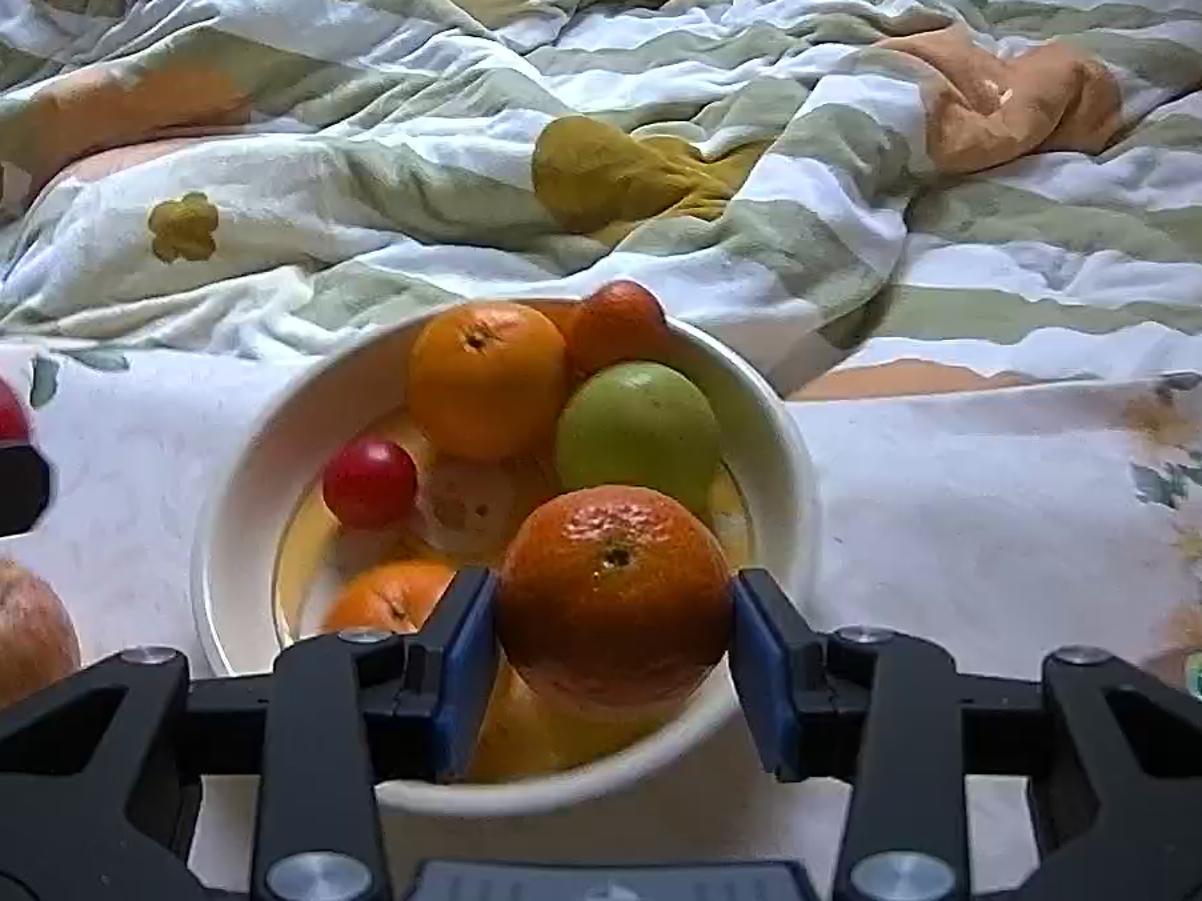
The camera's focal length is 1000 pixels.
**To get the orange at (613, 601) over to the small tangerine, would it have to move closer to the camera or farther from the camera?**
farther

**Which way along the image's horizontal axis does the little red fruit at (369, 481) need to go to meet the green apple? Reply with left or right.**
right

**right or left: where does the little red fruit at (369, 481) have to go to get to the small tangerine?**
right

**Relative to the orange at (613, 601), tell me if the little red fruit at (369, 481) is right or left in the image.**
left

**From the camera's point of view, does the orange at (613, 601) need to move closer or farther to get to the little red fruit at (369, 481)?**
farther

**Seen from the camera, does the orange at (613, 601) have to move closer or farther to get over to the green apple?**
farther

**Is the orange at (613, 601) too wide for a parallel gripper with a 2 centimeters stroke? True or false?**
true

